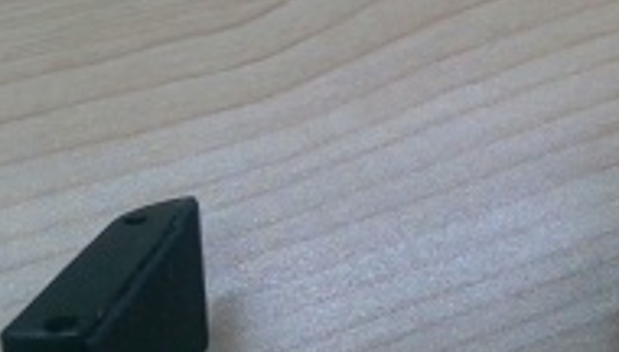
### How far apart, point to point, are the surface at x=135, y=30 and the surface at x=555, y=249?
They're about 8.7 centimeters apart.

### How far apart, point to point, are the surface at x=151, y=89 and the surface at x=298, y=193?
They're about 3.5 centimeters apart.

### How far apart, point to point, are the surface at x=493, y=89 and the surface at x=399, y=200?
They're about 2.9 centimeters apart.

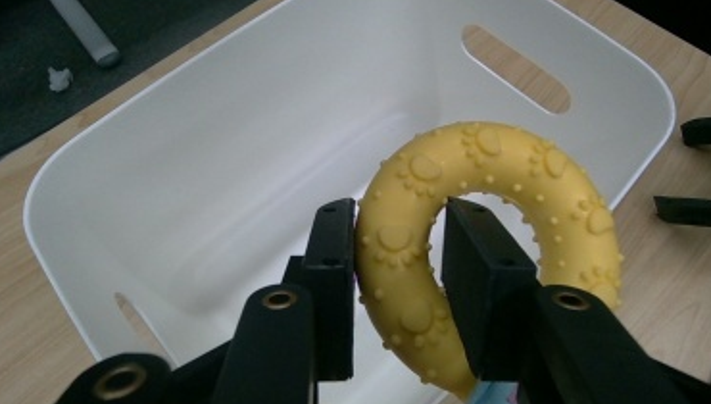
### How far apart, point to point, are the surface at x=202, y=189 and the surface at x=377, y=12?
They're about 15.7 centimeters apart.

### How far apart, point to point, are the surface at x=302, y=314 and the surface at x=147, y=220?
They're about 20.5 centimeters apart.

### How far apart, point to point, are the surface at x=387, y=283 and the surface at x=271, y=97?
They're about 19.4 centimeters apart.

